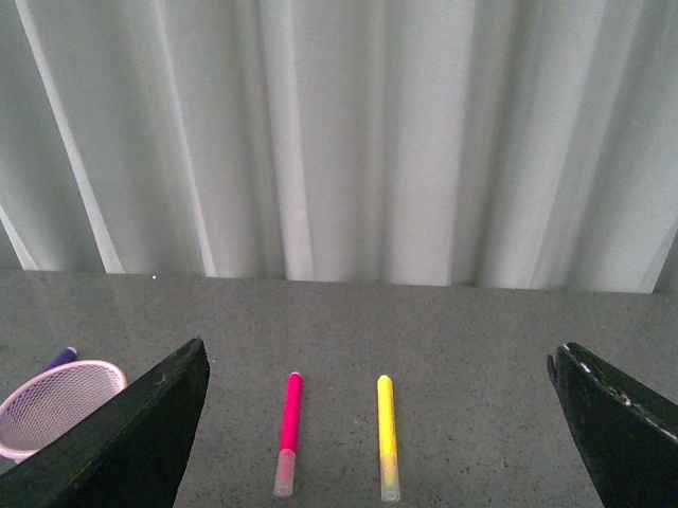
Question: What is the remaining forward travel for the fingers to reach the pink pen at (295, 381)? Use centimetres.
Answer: About 25.6cm, forward only.

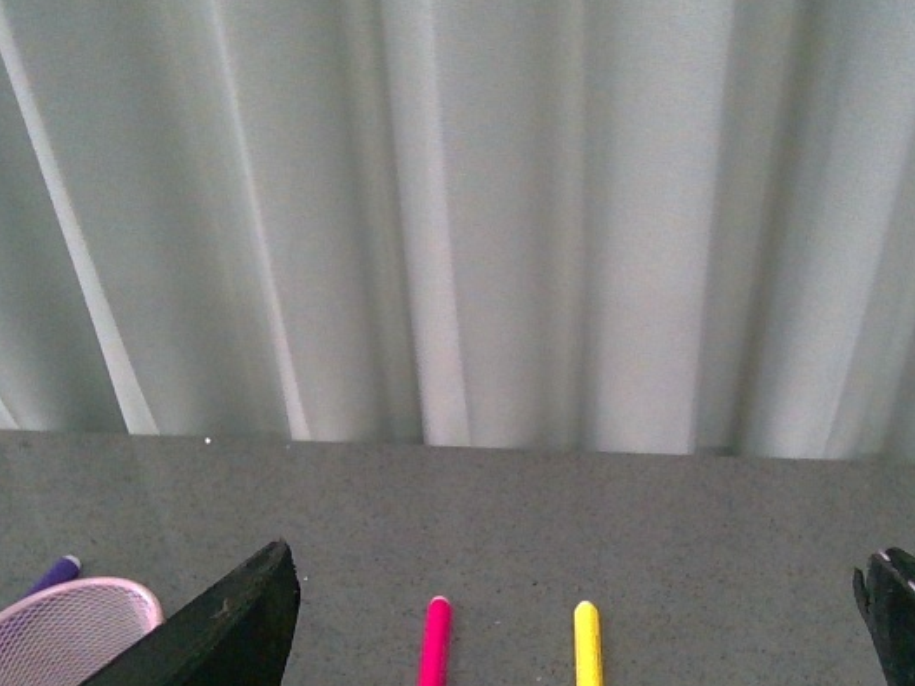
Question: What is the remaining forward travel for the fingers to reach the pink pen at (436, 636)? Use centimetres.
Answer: About 23.4cm, forward only.

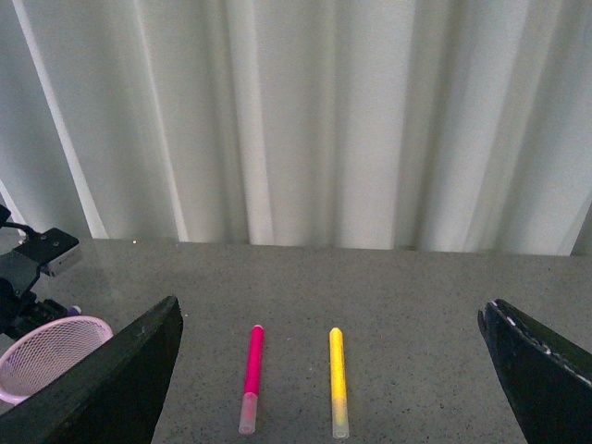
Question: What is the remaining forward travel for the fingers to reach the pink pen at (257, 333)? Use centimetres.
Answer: About 25.6cm, forward only.

